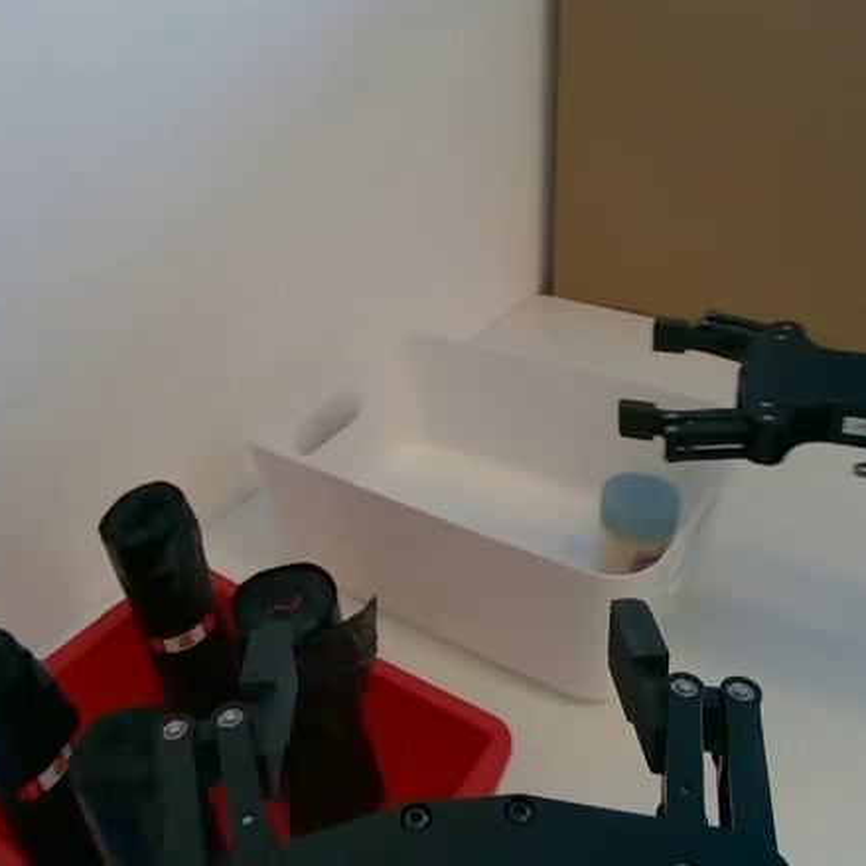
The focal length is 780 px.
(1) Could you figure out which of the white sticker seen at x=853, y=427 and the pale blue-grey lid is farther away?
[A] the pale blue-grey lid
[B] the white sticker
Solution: [A] the pale blue-grey lid
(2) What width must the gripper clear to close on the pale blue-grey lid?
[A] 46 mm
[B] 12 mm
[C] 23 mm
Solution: [A] 46 mm
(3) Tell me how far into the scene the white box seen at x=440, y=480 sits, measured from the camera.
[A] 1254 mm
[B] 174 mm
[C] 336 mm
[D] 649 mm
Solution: [D] 649 mm
